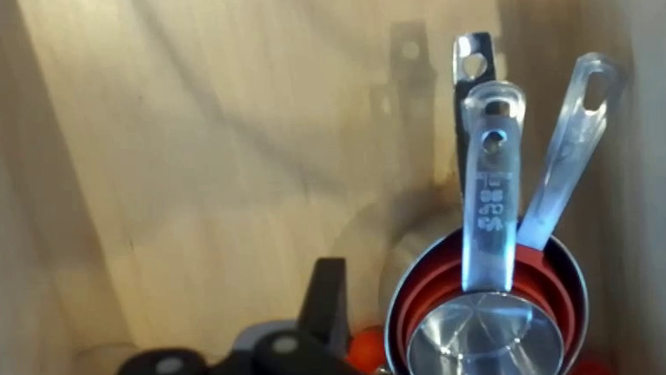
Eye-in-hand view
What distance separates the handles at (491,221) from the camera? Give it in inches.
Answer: 9.3 in
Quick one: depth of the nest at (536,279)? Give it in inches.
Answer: 10.5 in
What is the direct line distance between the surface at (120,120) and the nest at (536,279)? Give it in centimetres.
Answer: 18.8 cm
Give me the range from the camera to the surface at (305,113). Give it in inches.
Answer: 11.0 in
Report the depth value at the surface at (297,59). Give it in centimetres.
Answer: 27.4 cm
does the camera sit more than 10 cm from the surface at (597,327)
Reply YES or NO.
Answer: YES
